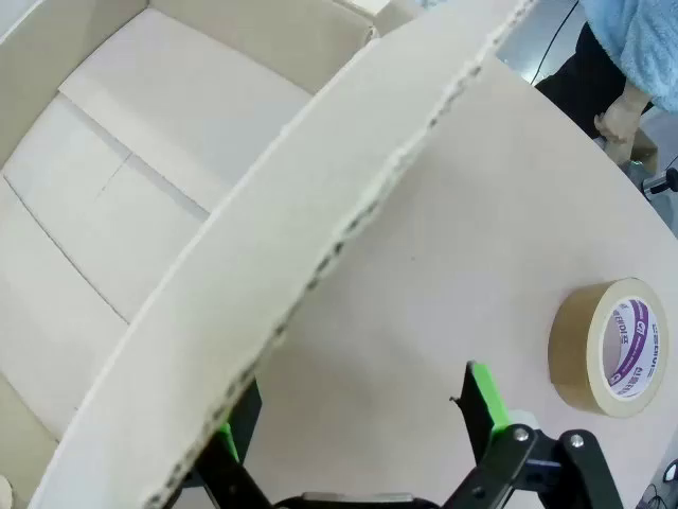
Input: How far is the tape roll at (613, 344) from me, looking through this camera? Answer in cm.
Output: Approximately 27.6 cm.
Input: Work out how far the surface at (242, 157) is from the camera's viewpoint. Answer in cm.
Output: Approximately 26.4 cm.
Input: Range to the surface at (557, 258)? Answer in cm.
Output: Approximately 28.1 cm.
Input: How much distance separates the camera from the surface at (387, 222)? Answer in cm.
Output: Approximately 27.0 cm.
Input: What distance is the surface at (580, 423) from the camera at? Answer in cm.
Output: Approximately 25.9 cm.
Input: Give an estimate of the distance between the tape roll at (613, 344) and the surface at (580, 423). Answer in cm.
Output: Approximately 7.9 cm.
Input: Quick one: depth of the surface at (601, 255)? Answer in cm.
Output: Approximately 28.6 cm.
